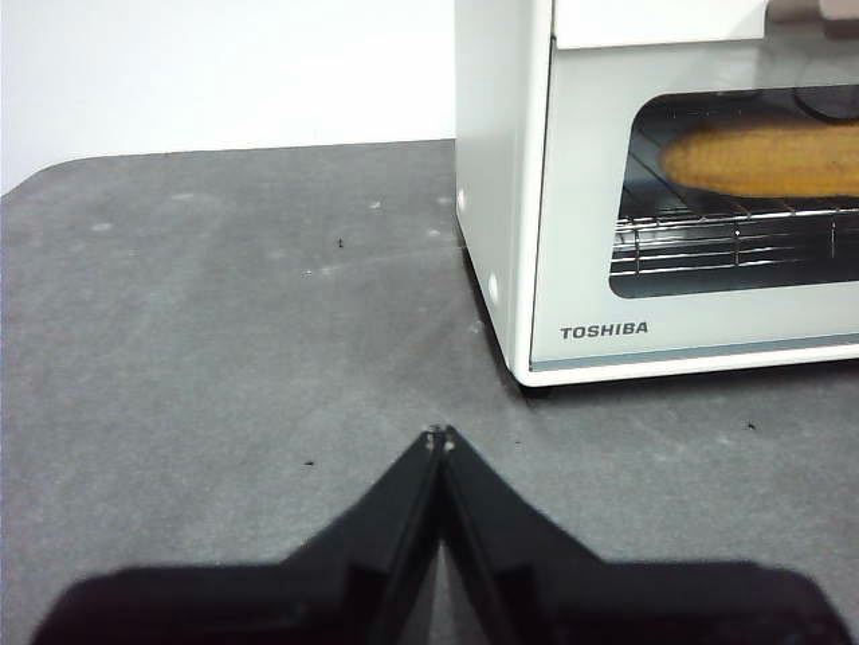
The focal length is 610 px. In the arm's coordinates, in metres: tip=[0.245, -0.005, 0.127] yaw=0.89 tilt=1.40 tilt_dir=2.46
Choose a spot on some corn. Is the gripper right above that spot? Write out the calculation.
Corn: at (765, 160)
Where the gripper would land: below the image
Offset right in the image ≈ 0.128 m
Offset up in the image ≈ 0.147 m
Image right, in the arm's axes = (cos(yaw), sin(yaw)) = (cos(0.89), sin(0.89)) = (0.629, 0.777)
Image up, in the arm's axes = (-sin(yaw), cos(yaw)) = (-0.777, 0.629)
Move = offset right × image right + offset up × image up = 0.128 × (0.629, 0.777) + 0.147 × (-0.777, 0.629) = (-0.034, 0.192) m
Target = tip + move = (0.245, -0.005) + (-0.034, 0.192) = (0.211, 0.187) m
Length of the move = √((-0.034)² + 0.192²) = 0.195 m
Lined up (within 0.02 m)? 0.195 ≥ 0.02, so no
